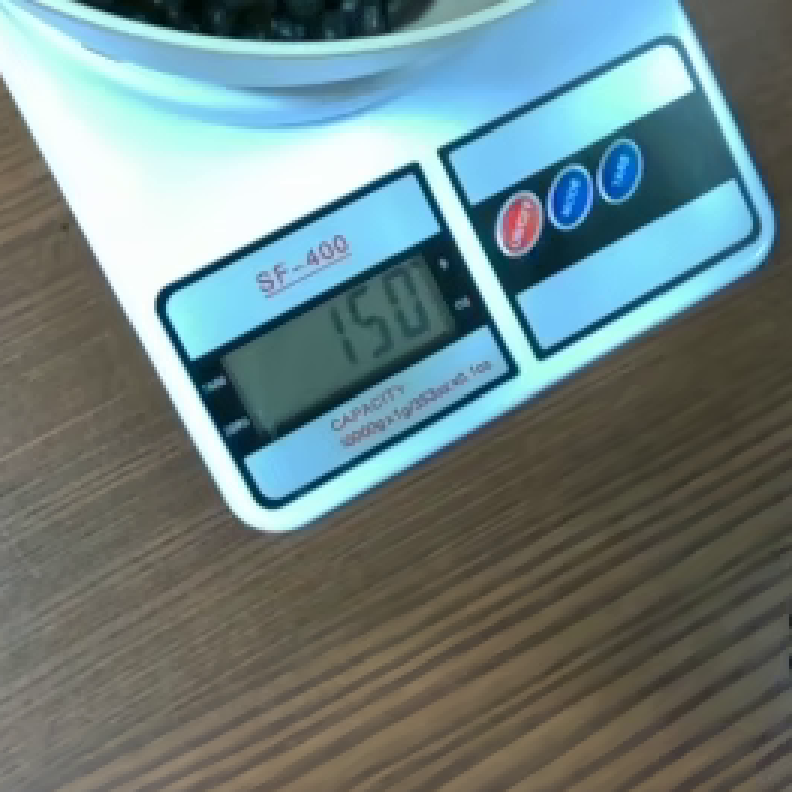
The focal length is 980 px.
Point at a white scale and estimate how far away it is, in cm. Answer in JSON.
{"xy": [380, 266], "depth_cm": 22.5}
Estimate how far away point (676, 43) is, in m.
0.238
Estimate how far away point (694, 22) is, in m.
0.265
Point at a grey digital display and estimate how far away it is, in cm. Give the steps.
Location: (374, 329)
Endpoints: (241, 400), (439, 291)
Apparent span = √((439 − 241)² + (400 − 291)²) = 226 px
Physical span ≈ 5.2 cm
Distance = focal length × physical span ÷ apparent span = 980 × 5.2 ÷ 226 = 22.5 cm
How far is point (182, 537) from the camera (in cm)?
23.3
